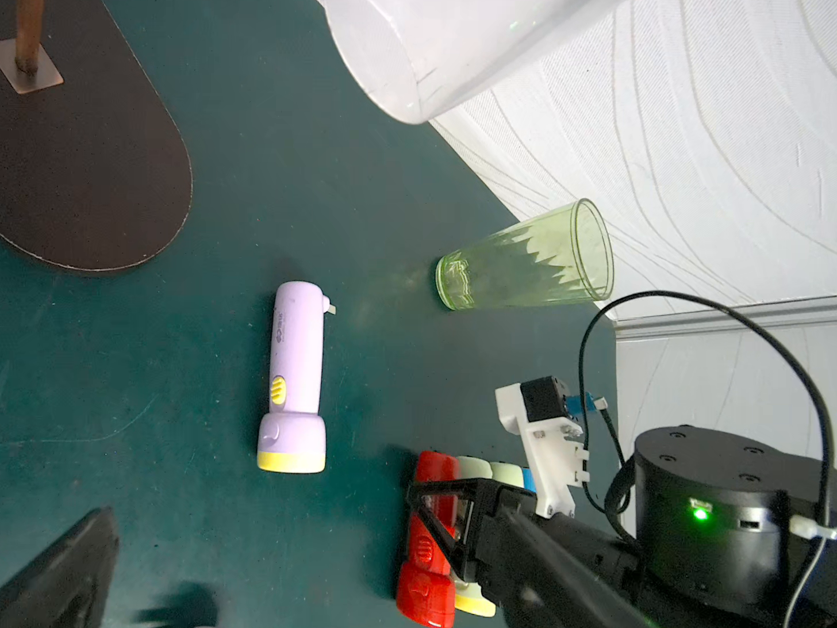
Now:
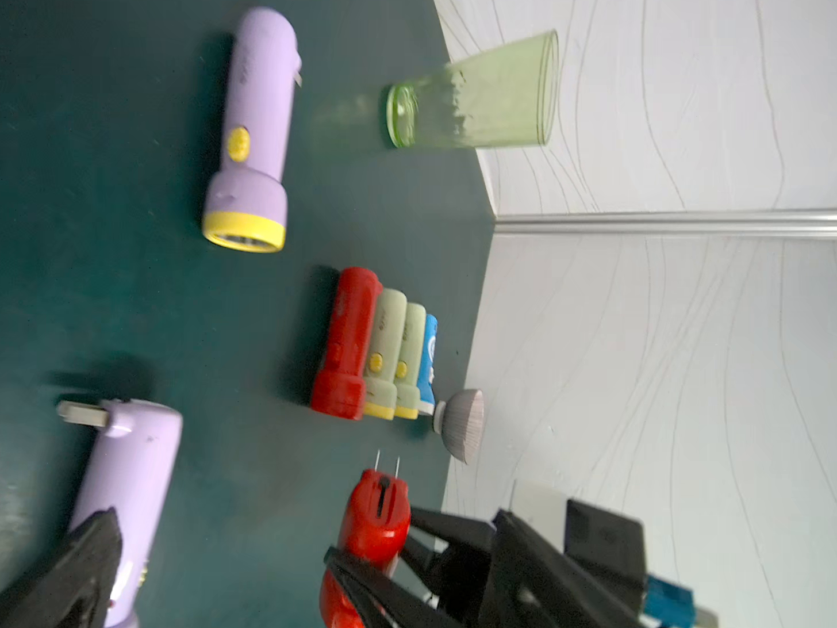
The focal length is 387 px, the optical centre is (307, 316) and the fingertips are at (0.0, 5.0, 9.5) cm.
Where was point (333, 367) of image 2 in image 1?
[414, 563]
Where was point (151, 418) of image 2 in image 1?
out of view
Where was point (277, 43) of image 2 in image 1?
[303, 304]
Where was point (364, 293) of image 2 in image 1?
[435, 476]
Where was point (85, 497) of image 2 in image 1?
out of view
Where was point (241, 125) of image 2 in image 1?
[279, 375]
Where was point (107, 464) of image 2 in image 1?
out of view
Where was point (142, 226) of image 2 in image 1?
[208, 471]
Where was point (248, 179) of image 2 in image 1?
[285, 422]
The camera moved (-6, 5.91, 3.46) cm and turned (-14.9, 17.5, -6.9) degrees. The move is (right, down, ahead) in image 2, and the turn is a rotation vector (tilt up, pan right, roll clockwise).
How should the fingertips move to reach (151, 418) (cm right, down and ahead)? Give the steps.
Same point in image 1: out of view, so can't triangulate
Depth by eye ≈ 17.7 cm
Right of the camera ≈ -7.1 cm
Down from the camera ≈ 4.4 cm
Offset = (right, down, depth) - fingertips = (-7.1, 4.4, 17.7) - (0.0, 5.0, 9.5) = (-7.1, -0.6, 8.2) cm
Would the fingertips close on that exact spot? no
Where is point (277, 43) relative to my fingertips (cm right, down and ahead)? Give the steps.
Same point in image 1: (303, 304)
Lens distortion: small, but non-square pixels can throw off triangulation
Depth by eye ≈ 21.3 cm
Right of the camera ≈ -1.6 cm
Down from the camera ≈ -14.1 cm
Offset = (right, down, depth) - fingertips = (-1.6, -14.1, 21.3) - (0.0, 5.0, 9.5) = (-1.6, -19.1, 11.8) cm
Would the fingertips close on that exact spot? no
